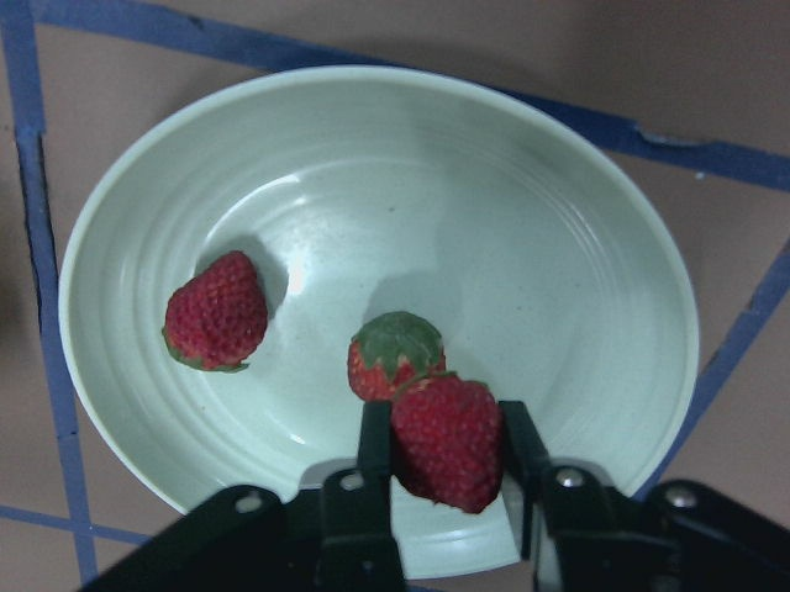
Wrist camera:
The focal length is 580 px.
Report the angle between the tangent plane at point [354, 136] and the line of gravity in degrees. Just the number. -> 62
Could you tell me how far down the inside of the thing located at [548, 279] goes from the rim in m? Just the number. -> 0.021
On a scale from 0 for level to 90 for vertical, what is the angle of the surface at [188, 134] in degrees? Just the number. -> 45
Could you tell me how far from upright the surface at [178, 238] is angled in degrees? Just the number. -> 64
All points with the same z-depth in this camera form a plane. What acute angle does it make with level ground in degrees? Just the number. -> 33
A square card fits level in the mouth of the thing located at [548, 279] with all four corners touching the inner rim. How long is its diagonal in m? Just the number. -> 0.181
